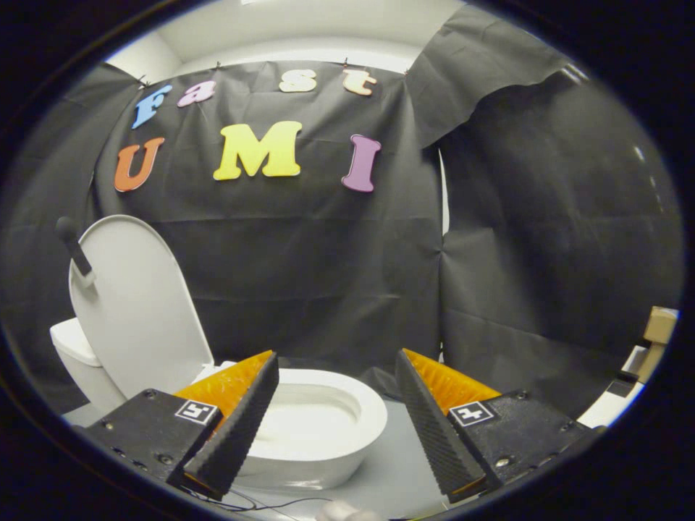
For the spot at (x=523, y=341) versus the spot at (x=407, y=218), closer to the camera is the spot at (x=523, y=341).
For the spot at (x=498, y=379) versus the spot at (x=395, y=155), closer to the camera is the spot at (x=498, y=379).
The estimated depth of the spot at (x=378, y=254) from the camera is 43.1 inches.
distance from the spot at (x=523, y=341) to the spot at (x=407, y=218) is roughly 30.8 inches
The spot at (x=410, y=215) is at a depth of 41.0 inches.
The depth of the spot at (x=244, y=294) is 38.9 inches.
